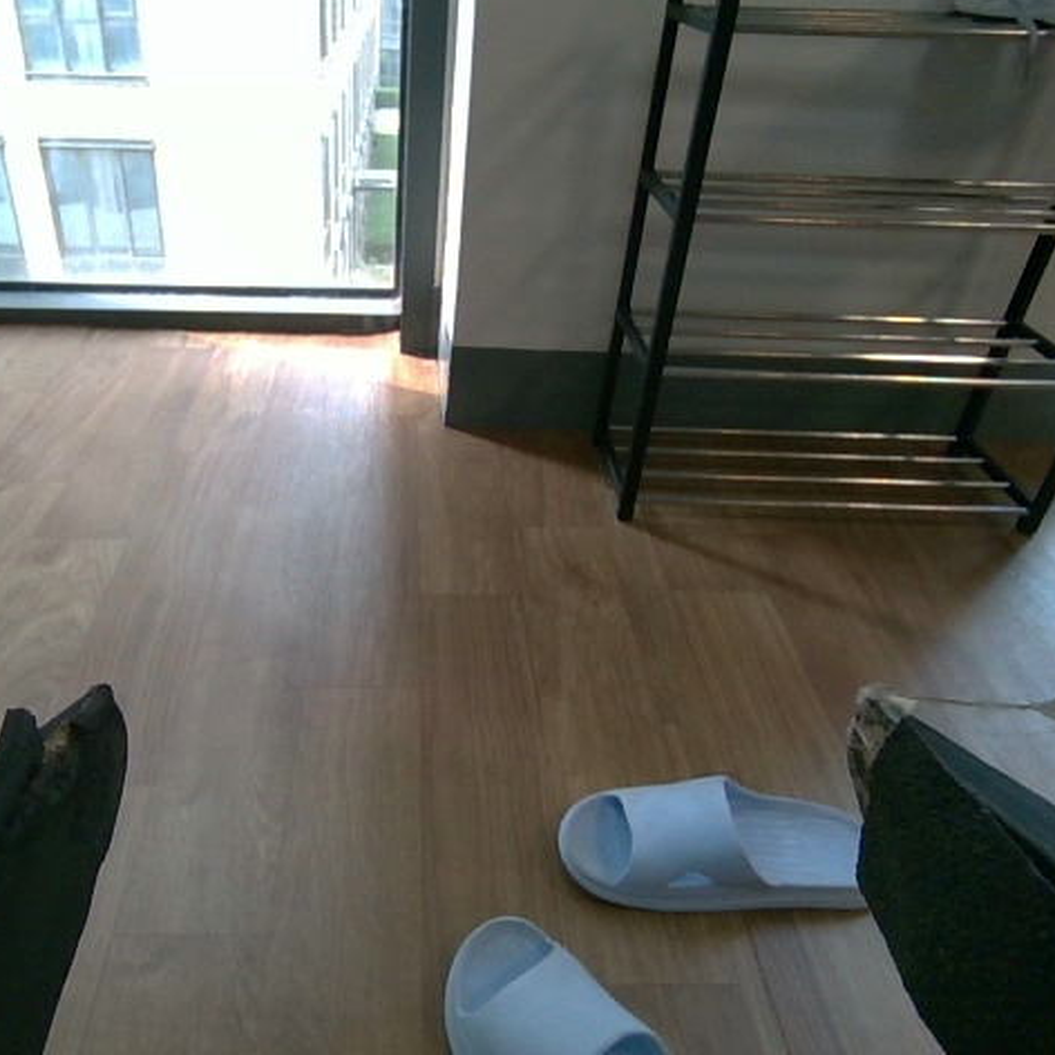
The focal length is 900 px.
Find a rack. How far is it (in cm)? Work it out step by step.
Pixel: (1018, 360)
Endpoints: (628, 243), (1031, 303)
Apparent size = sqrt((1031 - 628)^2 + (303 - 243)^2) = 407 px
Physical size: about 54.9 cm
Depth = focal length * physical size / apparent size = 900 * 54.9 / 407 = 121.4 cm
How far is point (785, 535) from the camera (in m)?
1.062
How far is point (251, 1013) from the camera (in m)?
0.573
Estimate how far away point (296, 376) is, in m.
1.443
